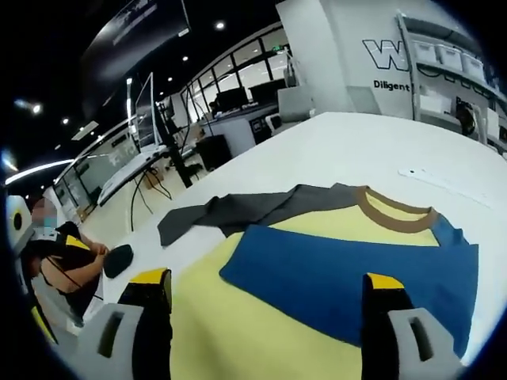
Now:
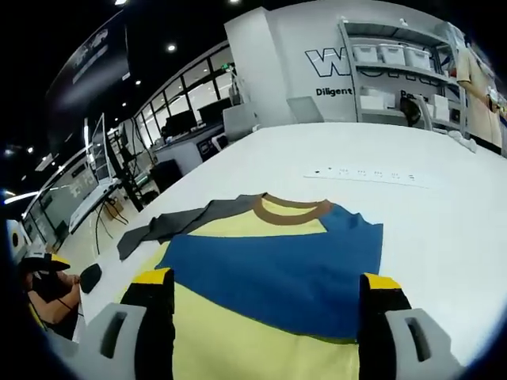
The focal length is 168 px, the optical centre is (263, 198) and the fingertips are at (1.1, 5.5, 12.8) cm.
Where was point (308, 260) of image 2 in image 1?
[427, 276]
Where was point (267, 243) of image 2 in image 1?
[385, 251]
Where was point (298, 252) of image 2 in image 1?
[418, 267]
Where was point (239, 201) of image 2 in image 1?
[337, 191]
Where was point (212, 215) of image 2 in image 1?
[303, 205]
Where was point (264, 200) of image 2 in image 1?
[368, 195]
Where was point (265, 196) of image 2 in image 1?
[368, 190]
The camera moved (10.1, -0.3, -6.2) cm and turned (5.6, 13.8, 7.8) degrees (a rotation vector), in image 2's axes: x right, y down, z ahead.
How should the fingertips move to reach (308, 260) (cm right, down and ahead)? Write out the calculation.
Match in image 1: (427, 276)
Lens distortion: too large to triangulate
Depth: about 18.6 cm
Right of the camera: about 5.4 cm
Down from the camera: about 7.4 cm
From the fingertips = (right, down, depth) - fingertips = (5.4, 7.4, 18.6) - (1.1, 5.5, 12.8) = (4.3, 1.9, 5.8) cm
Would closing now pinch that exact spot? no
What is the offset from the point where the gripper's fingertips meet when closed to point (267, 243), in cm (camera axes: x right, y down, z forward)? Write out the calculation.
Match in image 1: (385, 251)
Lens distortion: too large to triangulate
Depth: about 22.5 cm
Right of the camera: about 0.6 cm
Down from the camera: about 6.2 cm
From the fingertips = (right, down, depth) - fingertips = (0.6, 6.2, 22.5) - (1.1, 5.5, 12.8) = (-0.5, 0.7, 9.7) cm
Would closing now pinch that exact spot? no
